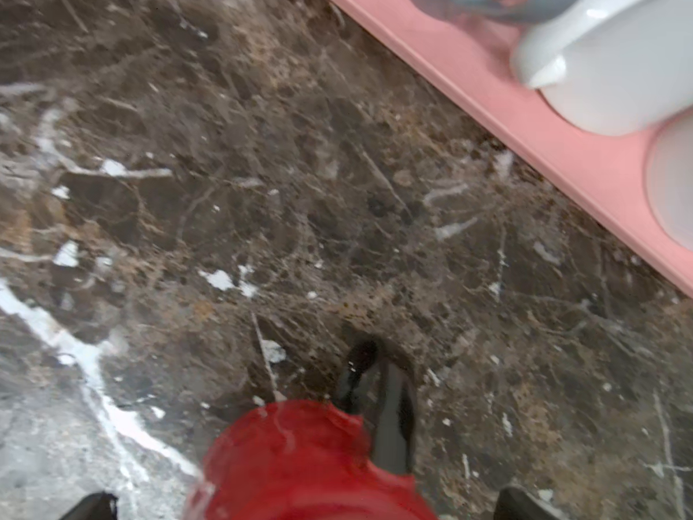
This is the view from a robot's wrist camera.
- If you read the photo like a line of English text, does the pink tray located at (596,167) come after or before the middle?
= after
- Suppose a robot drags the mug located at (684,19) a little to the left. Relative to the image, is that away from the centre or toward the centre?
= toward the centre
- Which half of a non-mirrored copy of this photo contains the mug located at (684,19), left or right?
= right
